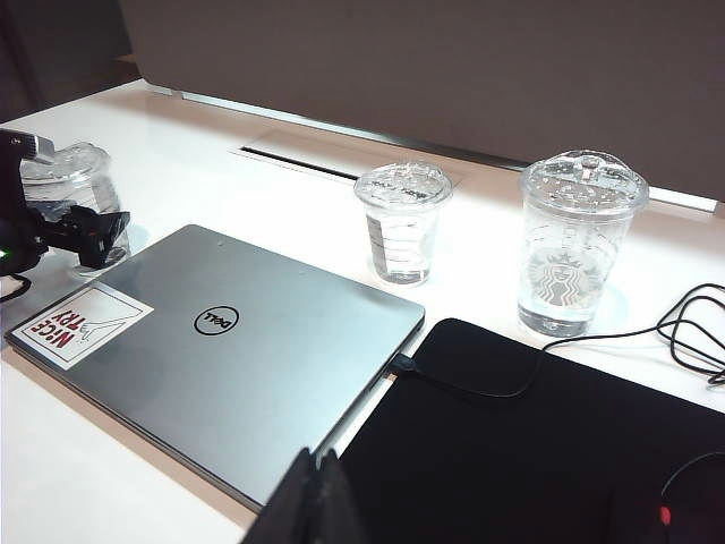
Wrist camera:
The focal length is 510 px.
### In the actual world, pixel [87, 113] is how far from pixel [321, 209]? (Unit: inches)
25.8

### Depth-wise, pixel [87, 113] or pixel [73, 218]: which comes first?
pixel [73, 218]

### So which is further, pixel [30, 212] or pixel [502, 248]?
pixel [502, 248]

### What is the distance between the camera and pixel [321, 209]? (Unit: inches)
27.0

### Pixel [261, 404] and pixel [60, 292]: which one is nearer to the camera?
pixel [261, 404]

